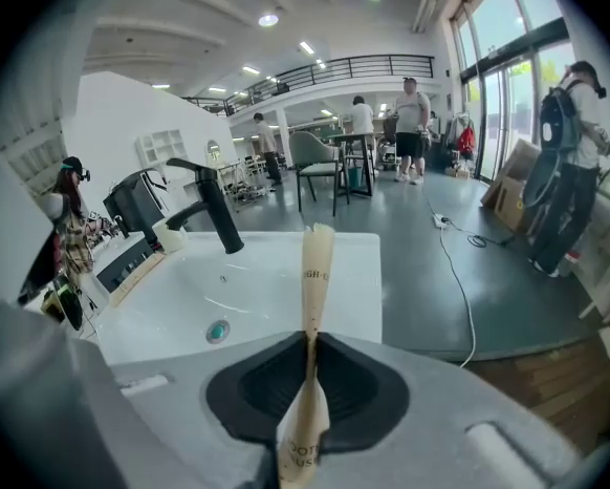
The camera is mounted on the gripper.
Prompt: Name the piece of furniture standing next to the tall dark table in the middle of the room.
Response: A chair with armrests is next to the tall table.

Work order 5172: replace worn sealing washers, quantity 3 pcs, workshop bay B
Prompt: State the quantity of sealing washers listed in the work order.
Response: 3 pcs

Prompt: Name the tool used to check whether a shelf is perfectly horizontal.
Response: A spirit level

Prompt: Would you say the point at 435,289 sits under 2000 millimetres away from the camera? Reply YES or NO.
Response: YES

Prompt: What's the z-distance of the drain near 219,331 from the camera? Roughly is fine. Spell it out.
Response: two hundred eighty-six millimetres

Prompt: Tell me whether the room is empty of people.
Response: No, several people are there.

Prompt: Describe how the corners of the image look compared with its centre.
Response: Dark, with heavy vignetting

